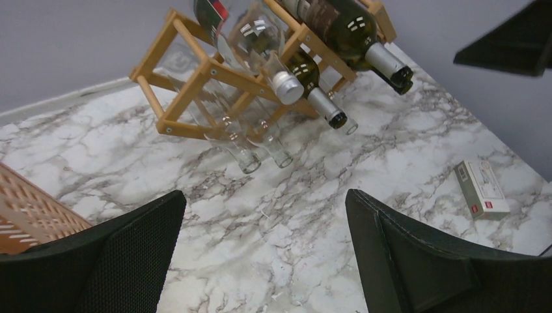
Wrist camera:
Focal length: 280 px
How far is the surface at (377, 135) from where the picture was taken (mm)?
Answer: 620
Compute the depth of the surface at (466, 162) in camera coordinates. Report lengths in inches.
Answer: 22.1
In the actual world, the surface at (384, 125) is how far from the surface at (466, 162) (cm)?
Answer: 17.7
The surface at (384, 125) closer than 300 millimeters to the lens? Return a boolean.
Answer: False
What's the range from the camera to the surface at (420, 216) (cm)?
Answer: 52.8
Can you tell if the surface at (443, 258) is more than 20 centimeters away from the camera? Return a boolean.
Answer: False
